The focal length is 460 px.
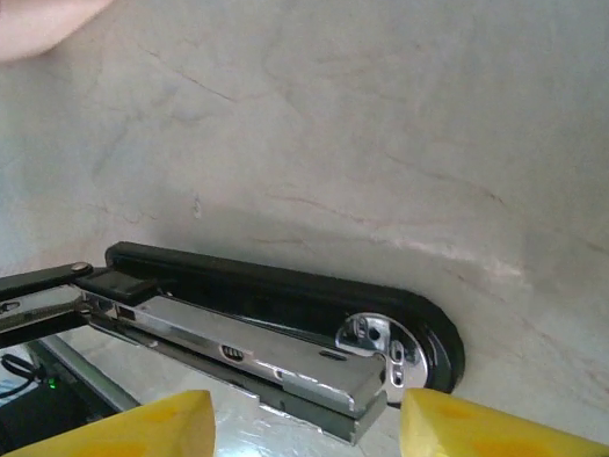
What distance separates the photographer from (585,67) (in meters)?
0.085

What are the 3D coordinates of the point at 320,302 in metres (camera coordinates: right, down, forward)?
(0.005, 0.022, 0.133)

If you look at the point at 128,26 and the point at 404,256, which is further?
the point at 128,26

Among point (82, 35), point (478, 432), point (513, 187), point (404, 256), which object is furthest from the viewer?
point (82, 35)

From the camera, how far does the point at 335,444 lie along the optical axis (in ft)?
0.583

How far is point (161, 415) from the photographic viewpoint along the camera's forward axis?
0.253 ft

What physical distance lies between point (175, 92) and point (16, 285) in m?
0.100

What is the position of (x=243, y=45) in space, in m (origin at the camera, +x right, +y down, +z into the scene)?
(-0.019, -0.056, 0.140)

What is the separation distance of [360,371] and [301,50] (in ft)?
0.285

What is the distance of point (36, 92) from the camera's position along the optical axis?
25.7 centimetres

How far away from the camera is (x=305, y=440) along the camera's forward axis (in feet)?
0.627

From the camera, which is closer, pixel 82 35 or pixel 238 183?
pixel 238 183

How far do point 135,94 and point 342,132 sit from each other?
0.351 ft

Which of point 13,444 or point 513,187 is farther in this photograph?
point 13,444

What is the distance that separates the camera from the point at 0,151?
1.118 ft

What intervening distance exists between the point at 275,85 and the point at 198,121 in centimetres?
4.3

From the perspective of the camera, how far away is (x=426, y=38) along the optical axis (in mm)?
102

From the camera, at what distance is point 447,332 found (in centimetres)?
11.9

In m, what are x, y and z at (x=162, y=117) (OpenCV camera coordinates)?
(-0.056, -0.044, 0.182)

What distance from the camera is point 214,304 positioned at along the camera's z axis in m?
0.165

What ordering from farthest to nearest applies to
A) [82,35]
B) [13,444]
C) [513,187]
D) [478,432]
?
[13,444]
[82,35]
[513,187]
[478,432]

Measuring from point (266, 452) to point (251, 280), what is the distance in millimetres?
117

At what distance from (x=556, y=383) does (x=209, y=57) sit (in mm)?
138
